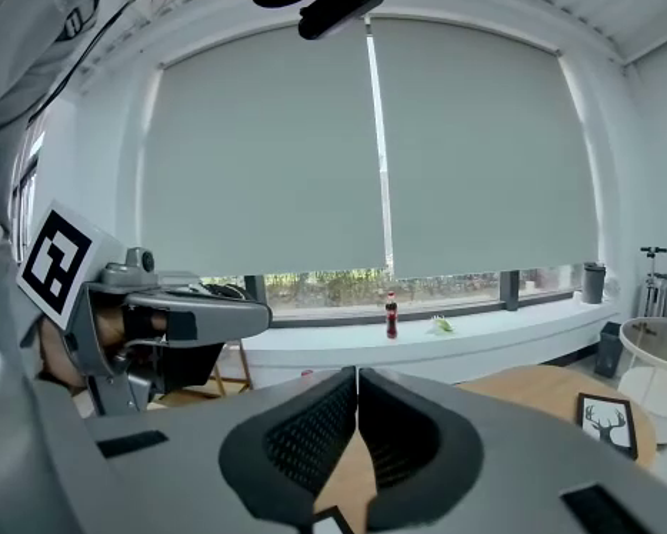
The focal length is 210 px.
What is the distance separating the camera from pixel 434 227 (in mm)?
1059

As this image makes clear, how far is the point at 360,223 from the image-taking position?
3.551 ft

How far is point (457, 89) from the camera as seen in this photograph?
3.087 ft

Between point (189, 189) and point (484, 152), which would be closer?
point (484, 152)

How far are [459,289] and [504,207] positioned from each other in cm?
58.3

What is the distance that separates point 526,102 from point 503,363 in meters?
1.718

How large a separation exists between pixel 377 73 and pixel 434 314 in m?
1.501

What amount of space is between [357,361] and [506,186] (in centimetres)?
130.1

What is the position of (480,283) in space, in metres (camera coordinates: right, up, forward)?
(0.967, -0.116, 1.225)

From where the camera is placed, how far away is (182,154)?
3.642 ft

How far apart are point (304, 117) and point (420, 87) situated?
70.9cm

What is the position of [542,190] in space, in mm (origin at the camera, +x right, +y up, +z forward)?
(1314, 486, 950)

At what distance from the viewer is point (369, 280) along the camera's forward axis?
49.83 inches

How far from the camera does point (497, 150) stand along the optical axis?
37.88 inches

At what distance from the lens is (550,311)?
37.88 inches

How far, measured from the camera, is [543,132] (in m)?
0.895

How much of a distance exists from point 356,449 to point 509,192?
142.9 centimetres

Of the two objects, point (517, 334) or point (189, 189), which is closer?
point (517, 334)

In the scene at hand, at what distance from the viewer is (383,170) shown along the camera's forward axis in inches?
41.49

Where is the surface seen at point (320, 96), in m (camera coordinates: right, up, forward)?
(-0.094, 0.954, 1.013)
